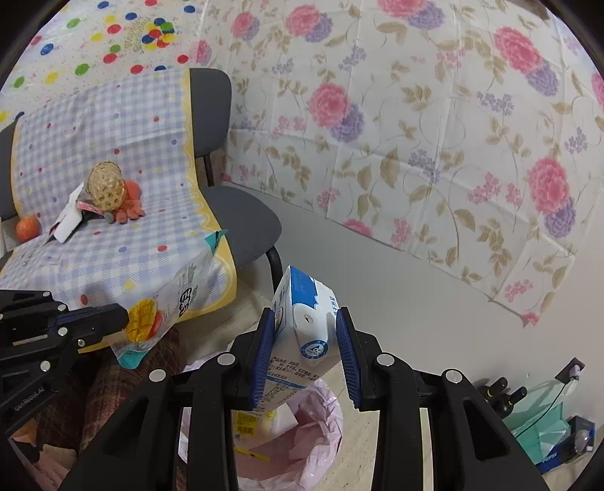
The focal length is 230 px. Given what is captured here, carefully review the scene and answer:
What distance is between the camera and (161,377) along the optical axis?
63 mm

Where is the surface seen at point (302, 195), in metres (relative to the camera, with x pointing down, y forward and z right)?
(-0.162, 0.597, -0.005)

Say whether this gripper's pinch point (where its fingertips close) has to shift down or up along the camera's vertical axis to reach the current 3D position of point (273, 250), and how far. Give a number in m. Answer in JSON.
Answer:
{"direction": "up", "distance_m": 0.047}

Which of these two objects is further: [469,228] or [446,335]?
[446,335]

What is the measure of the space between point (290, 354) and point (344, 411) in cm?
61.6

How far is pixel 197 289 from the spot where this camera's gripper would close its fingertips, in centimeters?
21.5

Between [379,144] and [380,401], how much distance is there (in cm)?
47.5

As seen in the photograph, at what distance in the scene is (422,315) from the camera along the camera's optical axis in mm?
515

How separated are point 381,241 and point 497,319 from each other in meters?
0.351

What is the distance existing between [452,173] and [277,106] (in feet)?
1.503

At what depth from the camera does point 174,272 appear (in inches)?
10.77

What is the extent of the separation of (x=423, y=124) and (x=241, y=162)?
1.787 feet

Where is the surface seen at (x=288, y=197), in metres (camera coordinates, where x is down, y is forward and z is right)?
(-0.164, 0.627, -0.043)

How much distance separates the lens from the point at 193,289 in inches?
11.10

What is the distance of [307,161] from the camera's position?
54.3 centimetres

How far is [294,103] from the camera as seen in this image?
492mm

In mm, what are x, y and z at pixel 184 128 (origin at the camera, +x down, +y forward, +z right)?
(-331, 475, -311)

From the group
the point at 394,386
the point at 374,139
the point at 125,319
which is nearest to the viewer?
the point at 394,386

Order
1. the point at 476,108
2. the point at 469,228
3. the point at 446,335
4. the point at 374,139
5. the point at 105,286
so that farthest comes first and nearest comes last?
1. the point at 446,335
2. the point at 374,139
3. the point at 469,228
4. the point at 476,108
5. the point at 105,286

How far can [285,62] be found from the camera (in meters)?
0.445

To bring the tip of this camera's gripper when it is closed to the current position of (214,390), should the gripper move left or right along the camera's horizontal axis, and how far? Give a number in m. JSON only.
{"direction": "left", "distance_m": 0.030}

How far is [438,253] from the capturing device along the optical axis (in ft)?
1.441

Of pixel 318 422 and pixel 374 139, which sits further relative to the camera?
pixel 374 139

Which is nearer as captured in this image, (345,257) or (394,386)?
(394,386)

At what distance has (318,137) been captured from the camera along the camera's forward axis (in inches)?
19.57

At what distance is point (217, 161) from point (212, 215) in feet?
1.566

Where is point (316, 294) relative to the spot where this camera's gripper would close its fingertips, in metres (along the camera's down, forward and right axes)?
(-0.013, 0.017, 0.007)
